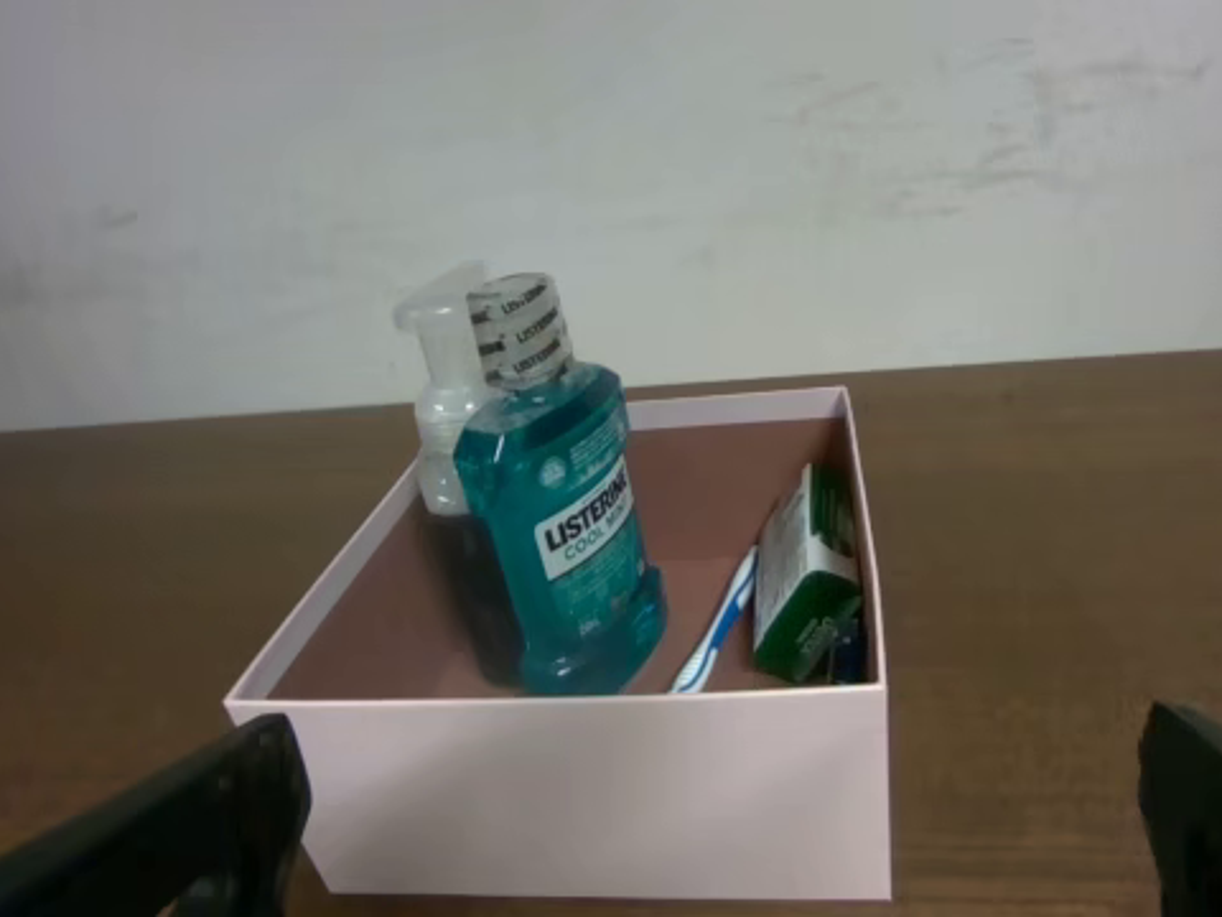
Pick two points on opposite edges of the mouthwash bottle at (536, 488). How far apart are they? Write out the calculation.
Actual size ≈ 6.1 cm
Edges: (469, 502), (627, 470)
Apparent size = sqrt((627 - 469)^2 + (502 - 470)^2) = 161 px
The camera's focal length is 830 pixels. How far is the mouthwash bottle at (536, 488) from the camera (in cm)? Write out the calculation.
Depth = focal length * actual size / apparent size = 830 * 6.1 / 161 = 31.4 cm
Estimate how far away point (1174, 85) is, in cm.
50.4
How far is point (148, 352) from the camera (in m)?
0.69
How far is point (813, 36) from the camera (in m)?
0.52
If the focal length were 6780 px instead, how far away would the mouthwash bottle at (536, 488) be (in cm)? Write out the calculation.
Depth = focal length * actual size / apparent size = 6780 * 6.1 / 161 = 256.9 cm
